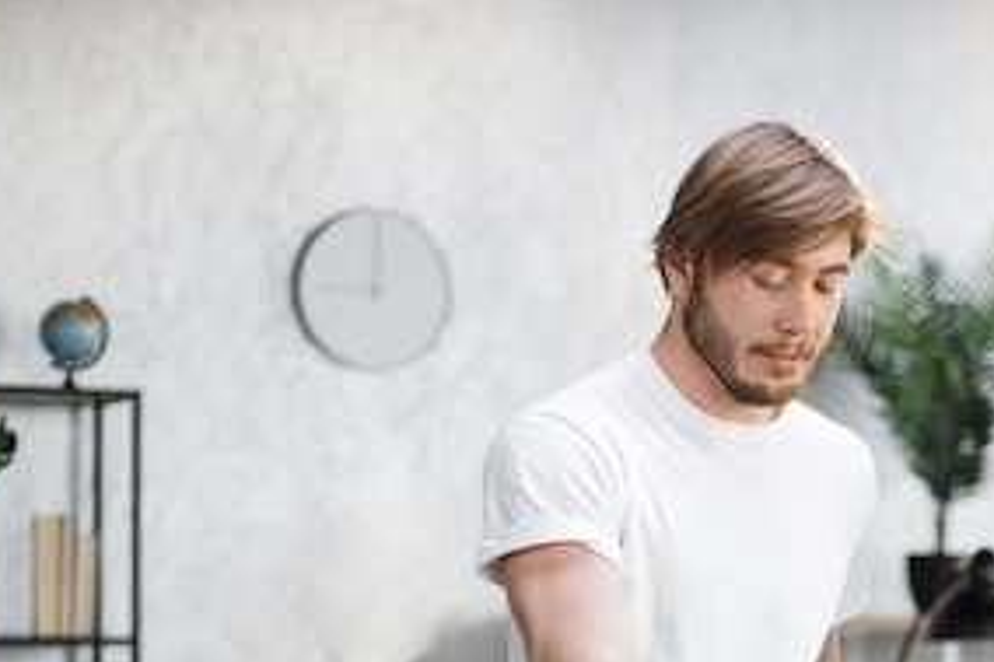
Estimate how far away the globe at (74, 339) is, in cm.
502.3
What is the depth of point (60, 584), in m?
5.062
